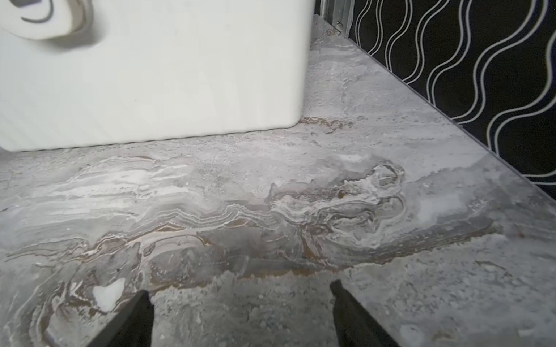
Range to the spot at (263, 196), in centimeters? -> Maybe 19.0 cm.
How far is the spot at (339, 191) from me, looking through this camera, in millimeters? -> 189 mm, roughly.
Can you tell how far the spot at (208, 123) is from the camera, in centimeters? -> Maybe 21.6 cm.
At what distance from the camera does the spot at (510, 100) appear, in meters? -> Close to 0.211 m.
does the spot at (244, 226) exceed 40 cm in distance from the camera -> No
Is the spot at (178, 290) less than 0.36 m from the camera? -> Yes
